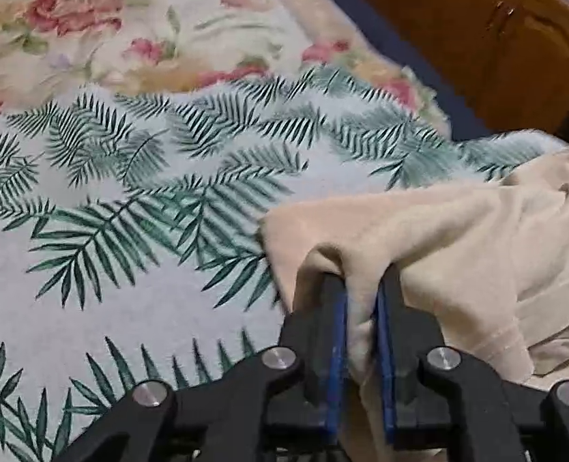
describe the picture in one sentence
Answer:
A black two-finger gripper pinches a piece of beige cloth over a white fabric printed with green leaves, with floral fabric and brown wood behind.
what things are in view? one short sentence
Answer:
A black gripper, a beige cloth, a white cover with green leaf print, a floral fabric and a brown wooden surface.
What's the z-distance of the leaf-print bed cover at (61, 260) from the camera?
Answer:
~7.5 in
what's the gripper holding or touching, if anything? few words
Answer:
a fold of beige cloth
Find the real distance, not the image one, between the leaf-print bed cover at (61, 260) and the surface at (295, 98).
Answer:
~19.4 in
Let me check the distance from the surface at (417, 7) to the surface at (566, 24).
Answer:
~26.5 in
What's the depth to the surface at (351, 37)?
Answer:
~36.3 in
